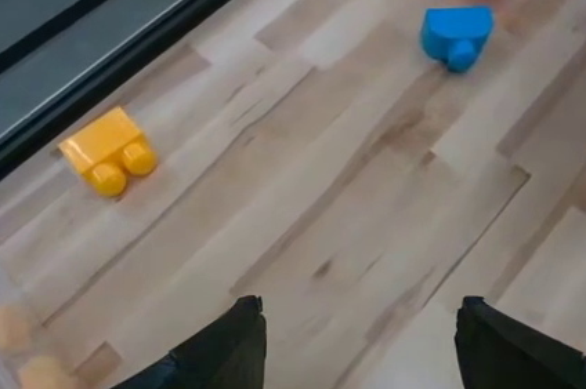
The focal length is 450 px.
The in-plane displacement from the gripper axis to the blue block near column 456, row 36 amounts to 12 cm to the right and 9 cm up.
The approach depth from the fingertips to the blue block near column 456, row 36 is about 37 cm.
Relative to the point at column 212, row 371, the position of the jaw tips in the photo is higher.
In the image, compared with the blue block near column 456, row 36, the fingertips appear lower.
